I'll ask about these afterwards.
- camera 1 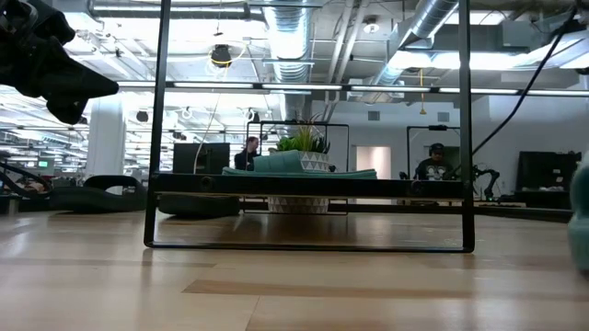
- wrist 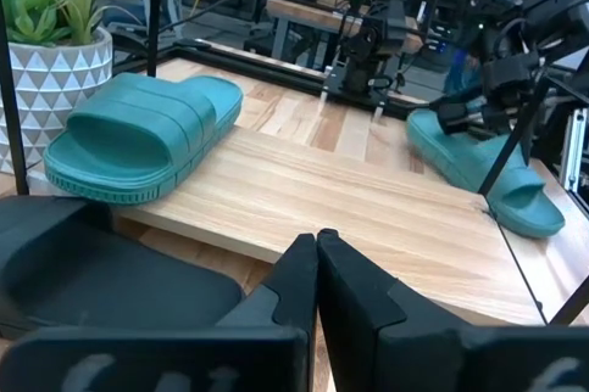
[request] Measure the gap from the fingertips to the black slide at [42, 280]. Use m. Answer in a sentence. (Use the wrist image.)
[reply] The distance separating the black slide at [42, 280] from the fingertips is 0.202 meters.
